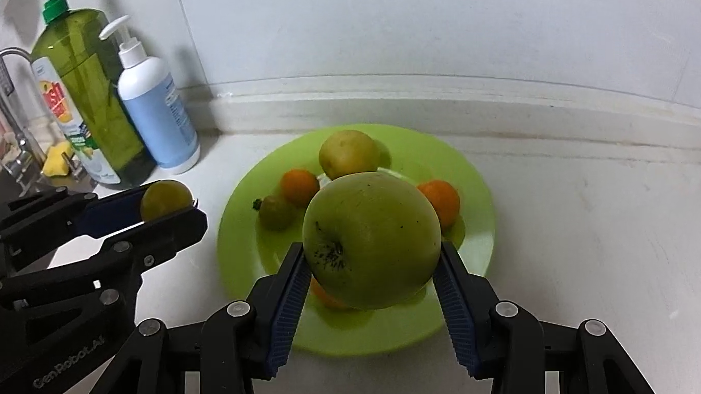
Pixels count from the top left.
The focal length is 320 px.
required jaw opening for the big green apple at (371, 233) - 0.046 m
depth of the big green apple at (371, 233) - 0.092 m
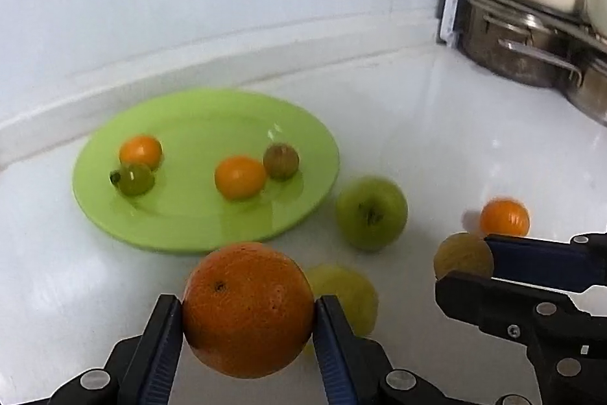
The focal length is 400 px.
required jaw opening for the small fruit at (372, 204) - 0.047 m
depth of the small orange at (238, 174) - 0.278 m
